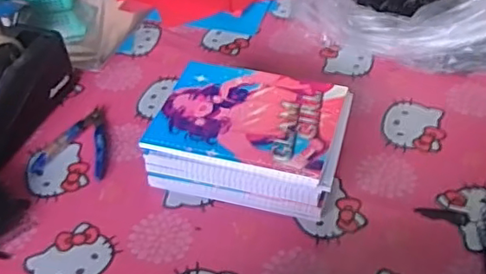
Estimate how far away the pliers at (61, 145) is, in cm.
71.4
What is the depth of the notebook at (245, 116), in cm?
64.5
